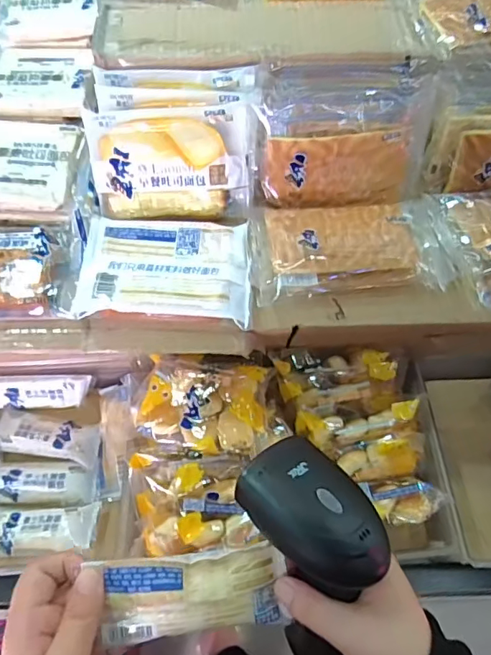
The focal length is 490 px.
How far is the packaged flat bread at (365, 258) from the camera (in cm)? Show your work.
Edge pixels: (254, 258), (444, 241)
Actual size ~ 17.0 cm
Apparent size = sqrt((444 - 254)**2 + (258 - 241)**2) = 191 px
Distance = focal length * actual size / apparent size = 490 * 17.0 / 191 = 43.6 cm
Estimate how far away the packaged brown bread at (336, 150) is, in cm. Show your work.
Edge pixels: (257, 155), (429, 131)
Actual size ~ 16.3 cm
Apparent size = sqrt((429 - 257)**2 + (155 - 131)**2) = 174 px
Distance = focal length * actual size / apparent size = 490 * 16.3 / 174 = 45.9 cm
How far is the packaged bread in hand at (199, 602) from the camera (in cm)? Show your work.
Edge pixels: (105, 592), (285, 572)
Actual size ~ 10.8 cm
Apparent size = sqrt((285 - 105)**2 + (592 - 572)**2) = 181 px
Distance = focal length * actual size / apparent size = 490 * 10.8 / 181 = 29.2 cm
